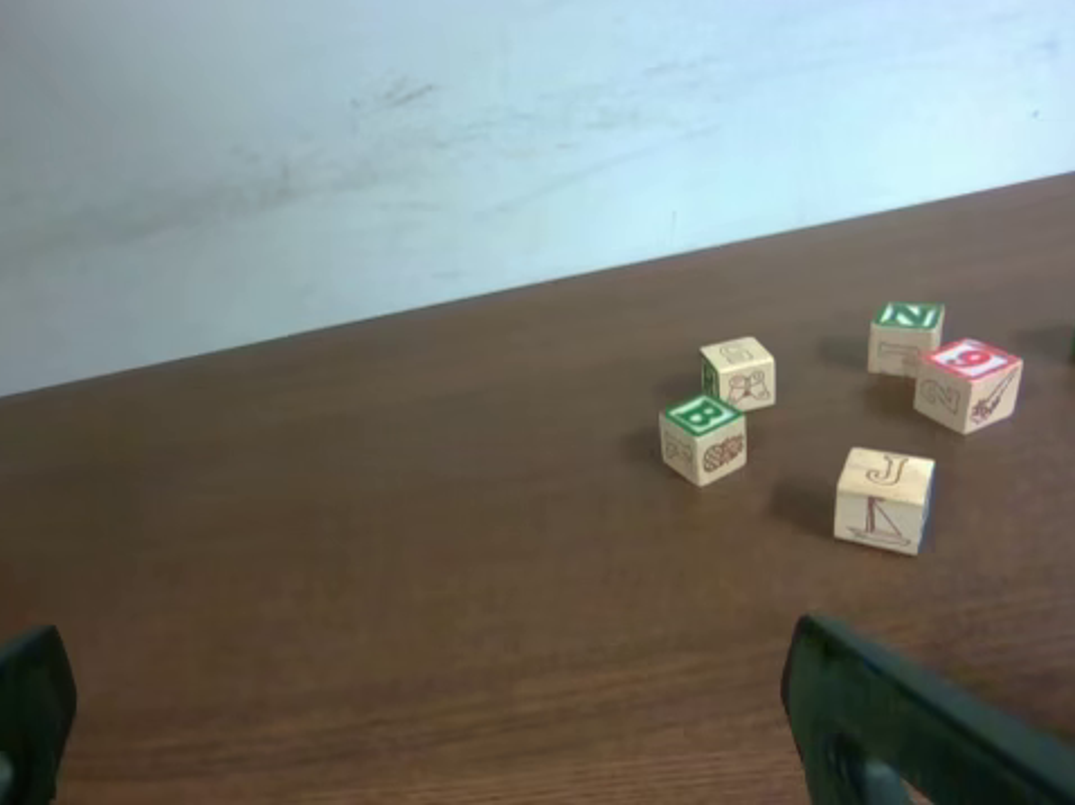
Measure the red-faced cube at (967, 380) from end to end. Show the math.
True size ≈ 4.4 cm
Edges: (957, 429), (977, 341)
Size in pixels = √((977 − 957)² + (429 − 341)²) = 90 px
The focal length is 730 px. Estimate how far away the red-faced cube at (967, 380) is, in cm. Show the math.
Depth = focal length × true size / size in pixels = 730 × 4.4 / 90 = 35.7 cm
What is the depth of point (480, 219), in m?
0.593
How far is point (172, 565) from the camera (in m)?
0.408
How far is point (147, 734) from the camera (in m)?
0.310
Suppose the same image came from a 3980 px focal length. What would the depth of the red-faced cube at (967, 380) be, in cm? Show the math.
Depth = focal length × true size / size in pixels = 3980 × 4.4 / 90 = 194.6 cm
